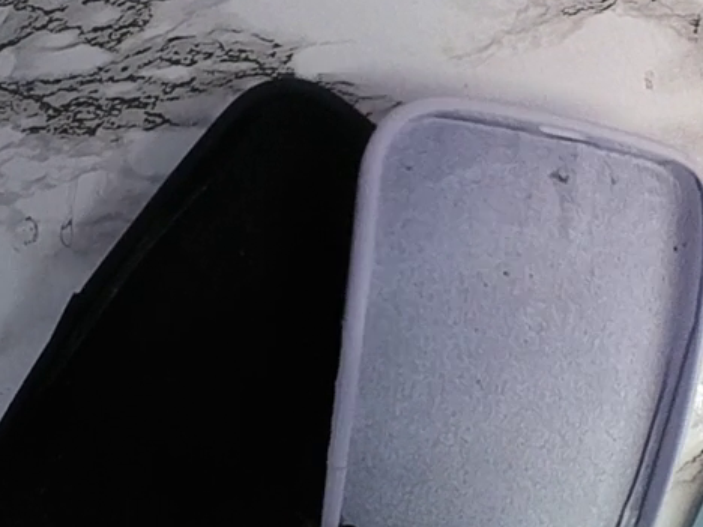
The distance from the camera to point column 600, row 239 comes out to 4.3 inches.
Point column 532, row 296 sits 4.2 inches from the camera.
From the lens, point column 134, row 395 is about 3.9 inches away.
The range from the camera to point column 93, row 349 is 3.9 inches.
Point column 628, row 335 appears at a camera distance of 4.3 inches.
The range from the camera to point column 338, row 21 is 4.2 inches.
The camera sees point column 272, row 179 at a depth of 4.0 inches.
